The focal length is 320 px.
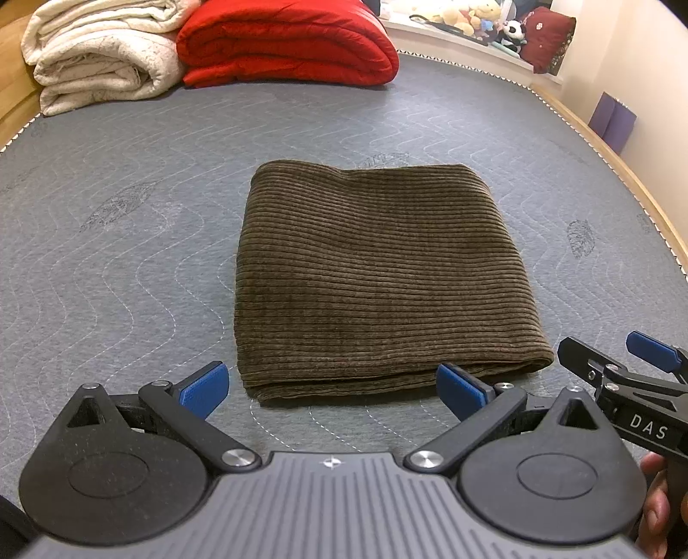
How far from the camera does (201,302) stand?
289 millimetres

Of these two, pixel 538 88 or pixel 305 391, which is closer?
pixel 305 391

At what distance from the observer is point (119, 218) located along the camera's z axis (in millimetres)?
344

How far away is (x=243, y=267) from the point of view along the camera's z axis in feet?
0.82

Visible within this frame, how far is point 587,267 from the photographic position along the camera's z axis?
0.38 metres

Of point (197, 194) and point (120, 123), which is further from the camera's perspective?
point (120, 123)

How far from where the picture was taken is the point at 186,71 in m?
0.61

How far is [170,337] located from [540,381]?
36.6 cm

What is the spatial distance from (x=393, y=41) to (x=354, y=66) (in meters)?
0.58

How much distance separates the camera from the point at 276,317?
0.796 ft

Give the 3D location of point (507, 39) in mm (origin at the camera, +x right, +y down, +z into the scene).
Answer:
(796, -1149, 987)

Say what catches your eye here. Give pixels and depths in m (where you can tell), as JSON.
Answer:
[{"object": "brown corduroy pants", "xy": [378, 276]}, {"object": "grey quilted mattress", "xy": [107, 267], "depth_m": 0.297}]

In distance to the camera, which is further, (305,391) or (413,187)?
(413,187)

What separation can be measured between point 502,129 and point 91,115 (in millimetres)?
1049

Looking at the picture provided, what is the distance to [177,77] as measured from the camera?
58.9 cm

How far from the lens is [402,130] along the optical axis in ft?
1.82

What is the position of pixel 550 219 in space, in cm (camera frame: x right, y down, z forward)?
(36.1, -11.3, 44.2)

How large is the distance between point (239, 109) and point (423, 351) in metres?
0.57
